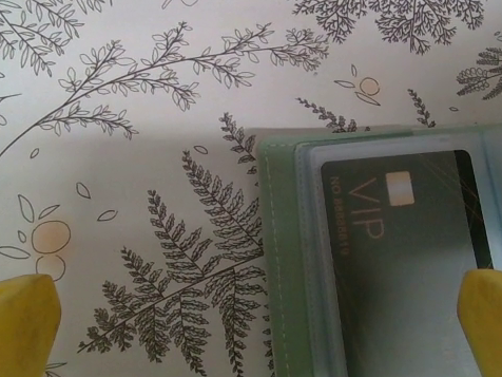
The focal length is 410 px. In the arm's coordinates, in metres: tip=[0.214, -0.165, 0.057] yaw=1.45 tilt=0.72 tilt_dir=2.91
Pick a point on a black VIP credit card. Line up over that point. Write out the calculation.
Black VIP credit card: at (405, 224)
Spot straight below the gripper: (247, 278)
Error right in the image ≈ 0.050 m
Error up in the image ≈ 0.016 m
Image right, in the arm's axes = (cos(yaw), sin(yaw)) = (cos(1.45), sin(1.45)) = (0.121, 0.993)
Image up, in the arm's axes = (-sin(yaw), cos(yaw)) = (-0.993, 0.121)
Move = error right · image right + error up · image up = 0.050 · (0.121, 0.993) + 0.016 · (-0.993, 0.121) = (-0.010, 0.052) m
Target = tip + move = (0.214, -0.165) + (-0.010, 0.052) = (0.204, -0.113) m
Distance to move = √((-0.010)² + 0.052²) = 0.053 m
Lined up before moving (within 0.02 m)? 0.053 ≥ 0.02, so no
